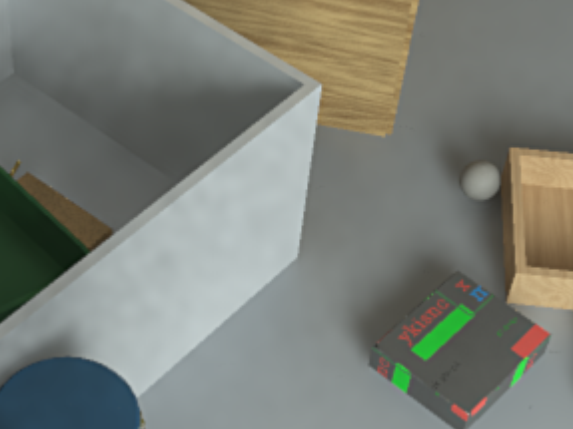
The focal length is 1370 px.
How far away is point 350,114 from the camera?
109.3cm

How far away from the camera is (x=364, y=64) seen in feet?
3.457

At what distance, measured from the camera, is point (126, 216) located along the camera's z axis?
1020mm

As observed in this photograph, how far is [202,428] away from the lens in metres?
0.903

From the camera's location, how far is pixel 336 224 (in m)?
1.036

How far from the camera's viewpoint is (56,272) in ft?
2.823

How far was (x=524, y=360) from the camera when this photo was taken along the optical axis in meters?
0.936
